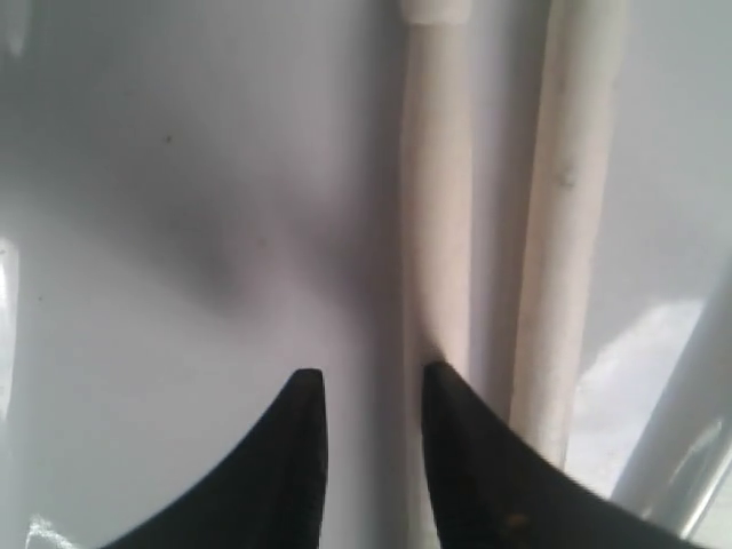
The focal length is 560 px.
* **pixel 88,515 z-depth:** 6.2 in
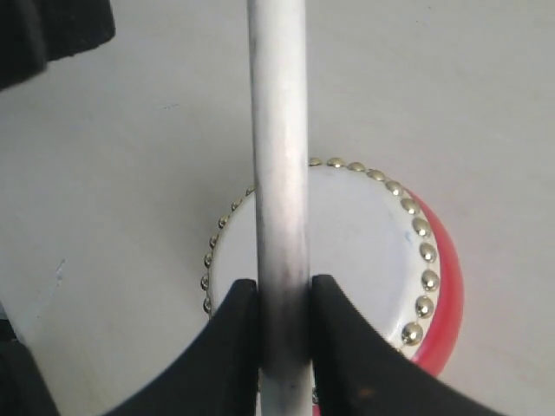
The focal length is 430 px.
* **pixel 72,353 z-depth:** 14.8 in
